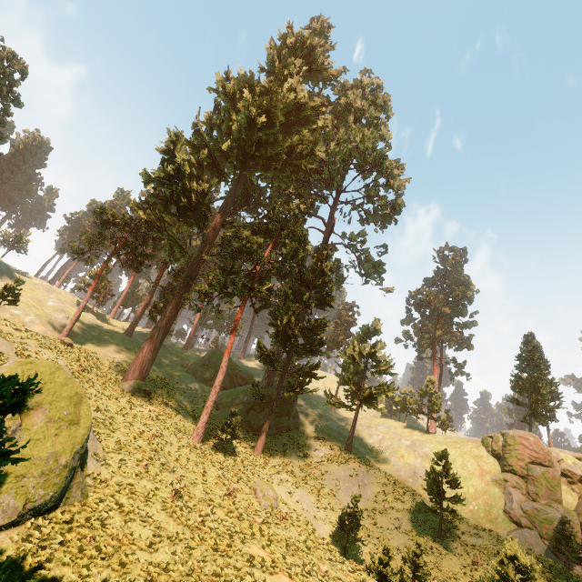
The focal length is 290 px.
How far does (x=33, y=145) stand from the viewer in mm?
70062

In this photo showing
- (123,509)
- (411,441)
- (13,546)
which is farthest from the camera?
(411,441)

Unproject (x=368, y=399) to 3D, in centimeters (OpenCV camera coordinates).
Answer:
(891, 1245, 3334)

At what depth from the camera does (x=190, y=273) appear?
3300cm

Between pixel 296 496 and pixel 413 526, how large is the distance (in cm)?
989

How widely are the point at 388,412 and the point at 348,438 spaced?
41.3 metres

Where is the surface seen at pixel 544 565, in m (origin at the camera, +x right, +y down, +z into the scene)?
(19.05, 20.63, 21.89)

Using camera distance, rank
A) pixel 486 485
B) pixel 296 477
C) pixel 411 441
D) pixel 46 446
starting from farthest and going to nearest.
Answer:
1. pixel 411 441
2. pixel 486 485
3. pixel 296 477
4. pixel 46 446

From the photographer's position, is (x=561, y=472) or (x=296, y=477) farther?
(x=561, y=472)

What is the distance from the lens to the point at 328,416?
4459 centimetres

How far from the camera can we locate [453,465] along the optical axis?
35.2 meters

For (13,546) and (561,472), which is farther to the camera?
(561,472)

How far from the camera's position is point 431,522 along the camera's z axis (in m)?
24.5

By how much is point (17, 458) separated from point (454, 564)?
1054 inches

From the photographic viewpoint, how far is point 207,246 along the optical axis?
1367 inches

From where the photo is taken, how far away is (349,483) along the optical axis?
88.4ft

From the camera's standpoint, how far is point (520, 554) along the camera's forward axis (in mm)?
11773

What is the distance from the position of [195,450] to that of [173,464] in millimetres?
3780

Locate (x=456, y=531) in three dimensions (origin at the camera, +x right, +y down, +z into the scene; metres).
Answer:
(13.62, 19.73, 23.88)

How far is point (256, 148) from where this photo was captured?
3541cm

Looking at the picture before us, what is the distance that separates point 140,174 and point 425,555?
39496 mm

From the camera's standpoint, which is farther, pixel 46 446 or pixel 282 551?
pixel 282 551

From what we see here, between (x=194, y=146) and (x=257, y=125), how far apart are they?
10.7 meters
